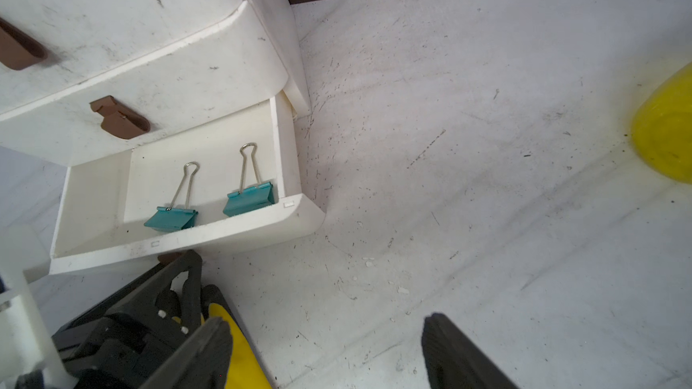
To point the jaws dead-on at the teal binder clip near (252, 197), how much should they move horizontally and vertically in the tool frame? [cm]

left by 7.6 centimetres; down by 5.8 centimetres

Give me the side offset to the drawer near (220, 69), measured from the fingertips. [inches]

left by 3.2 inches

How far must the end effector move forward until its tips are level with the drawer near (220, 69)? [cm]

approximately 15.7 centimetres

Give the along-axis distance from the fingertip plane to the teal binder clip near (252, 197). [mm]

approximately 181 millimetres

